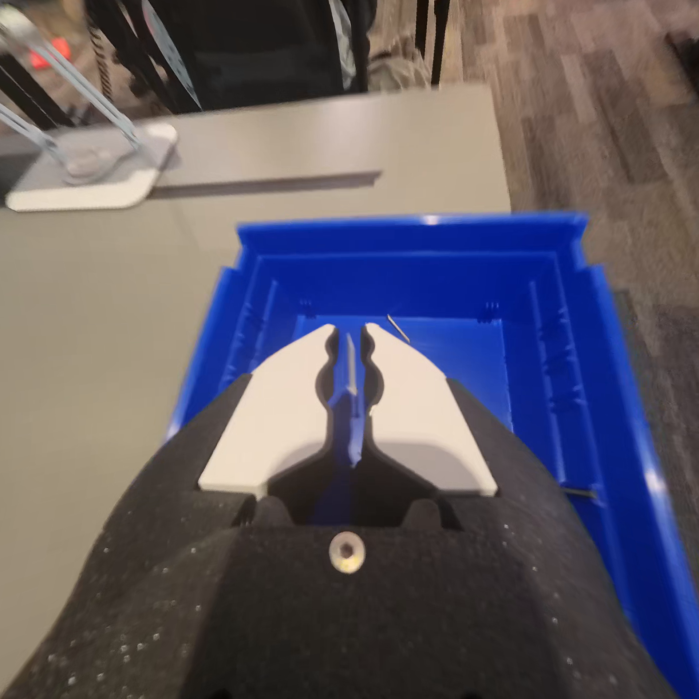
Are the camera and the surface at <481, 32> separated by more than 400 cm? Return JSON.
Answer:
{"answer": false}
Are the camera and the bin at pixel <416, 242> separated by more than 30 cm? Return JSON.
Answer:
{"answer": false}
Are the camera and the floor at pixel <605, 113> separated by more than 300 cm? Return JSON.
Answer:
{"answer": false}
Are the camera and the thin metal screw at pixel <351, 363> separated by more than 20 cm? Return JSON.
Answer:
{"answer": true}
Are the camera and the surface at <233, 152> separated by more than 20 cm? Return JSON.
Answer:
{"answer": true}
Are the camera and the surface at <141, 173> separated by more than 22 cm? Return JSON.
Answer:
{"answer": true}
